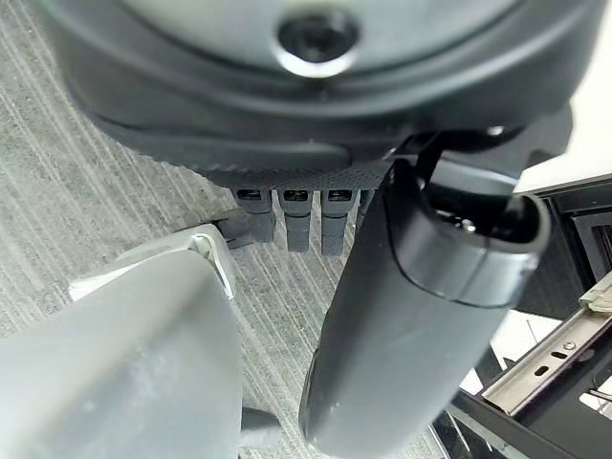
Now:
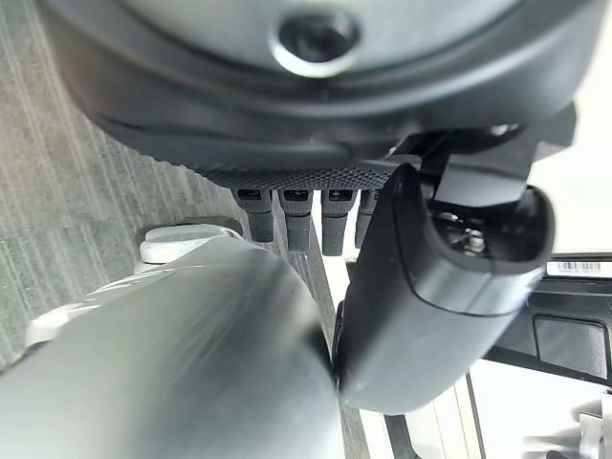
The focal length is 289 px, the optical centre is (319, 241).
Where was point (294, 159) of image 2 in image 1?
on the gripper
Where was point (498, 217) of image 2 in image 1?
on the gripper
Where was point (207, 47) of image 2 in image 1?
on the gripper
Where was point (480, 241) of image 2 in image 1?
on the gripper
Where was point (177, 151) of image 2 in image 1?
on the gripper
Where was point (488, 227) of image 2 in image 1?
on the gripper
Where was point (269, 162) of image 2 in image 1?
on the gripper
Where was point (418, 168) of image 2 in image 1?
on the gripper
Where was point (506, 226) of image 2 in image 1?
on the gripper
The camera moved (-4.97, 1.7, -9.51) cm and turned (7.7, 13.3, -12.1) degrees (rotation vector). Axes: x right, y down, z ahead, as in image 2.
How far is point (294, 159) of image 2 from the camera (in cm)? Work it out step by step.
Match in image 1: it moves with the camera, so can't triangulate
Estimated depth ≈ 6.7 cm
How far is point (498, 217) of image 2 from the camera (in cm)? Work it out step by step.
Match in image 1: it moves with the camera, so can't triangulate
Estimated depth ≈ 6.4 cm
